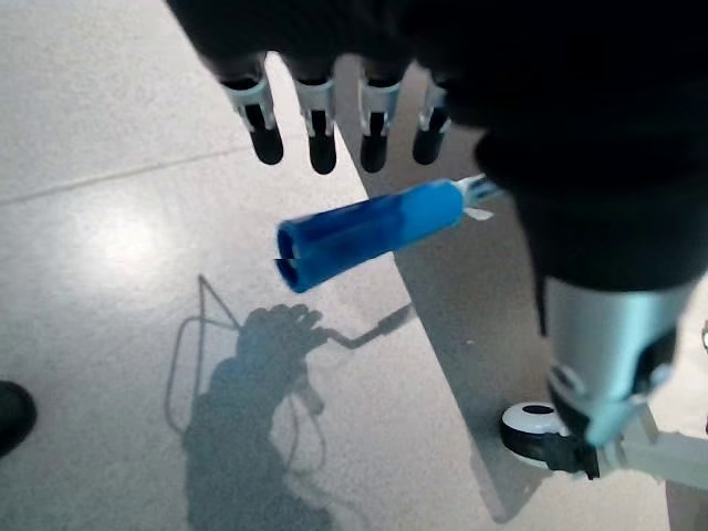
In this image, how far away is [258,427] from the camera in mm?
423

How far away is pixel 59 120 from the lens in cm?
38.2

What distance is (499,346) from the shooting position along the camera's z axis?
2.155ft

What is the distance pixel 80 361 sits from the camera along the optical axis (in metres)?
0.351

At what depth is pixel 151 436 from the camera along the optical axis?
1.205ft

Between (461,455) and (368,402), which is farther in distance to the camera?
(461,455)

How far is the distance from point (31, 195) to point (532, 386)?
0.818m

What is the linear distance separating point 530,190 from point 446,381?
561 millimetres

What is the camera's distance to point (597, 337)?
94 millimetres

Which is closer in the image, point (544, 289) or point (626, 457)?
point (544, 289)

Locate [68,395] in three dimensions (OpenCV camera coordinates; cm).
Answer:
(-28.7, 11.0, 34.0)

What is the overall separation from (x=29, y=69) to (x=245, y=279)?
1.068 feet

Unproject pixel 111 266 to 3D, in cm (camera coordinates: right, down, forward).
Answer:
(-27.4, -2.0, 38.2)

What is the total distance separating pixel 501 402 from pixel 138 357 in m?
0.582

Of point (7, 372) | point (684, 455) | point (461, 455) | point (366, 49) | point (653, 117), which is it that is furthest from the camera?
point (461, 455)

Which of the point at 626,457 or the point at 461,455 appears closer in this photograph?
the point at 626,457

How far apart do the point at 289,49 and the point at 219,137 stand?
0.466 meters

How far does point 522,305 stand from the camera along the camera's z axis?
2.312 feet

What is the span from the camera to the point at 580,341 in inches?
3.88

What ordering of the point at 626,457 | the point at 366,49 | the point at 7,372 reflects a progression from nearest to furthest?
the point at 366,49
the point at 7,372
the point at 626,457

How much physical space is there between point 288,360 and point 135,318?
183 mm

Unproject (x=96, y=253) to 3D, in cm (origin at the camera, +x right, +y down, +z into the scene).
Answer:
(-28.6, -3.3, 37.7)

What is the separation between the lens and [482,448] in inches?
23.37
